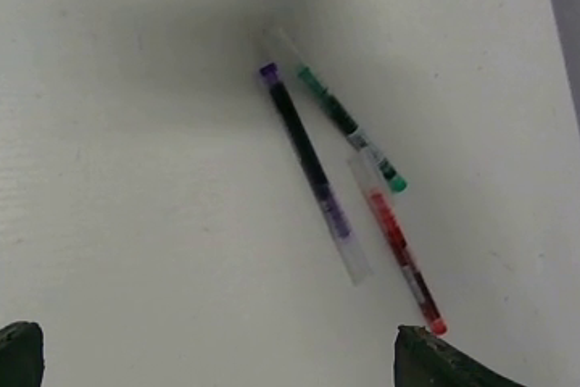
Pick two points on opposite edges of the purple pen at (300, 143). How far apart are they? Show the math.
True size ≈ 14.2 cm
Edge pixels: (266, 67), (362, 278)
Size in the image = √((362 − 266)² + (278 − 67)²) = 232 px
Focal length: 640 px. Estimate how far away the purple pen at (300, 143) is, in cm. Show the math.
Depth = focal length × true size / size in the image = 640 × 14.2 / 232 = 39.2 cm
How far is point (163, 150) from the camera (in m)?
0.314
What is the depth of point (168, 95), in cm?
32.0
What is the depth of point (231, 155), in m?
0.342
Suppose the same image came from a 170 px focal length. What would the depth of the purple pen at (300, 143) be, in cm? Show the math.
Depth = focal length × true size / size in the image = 170 × 14.2 / 232 = 10.4 cm
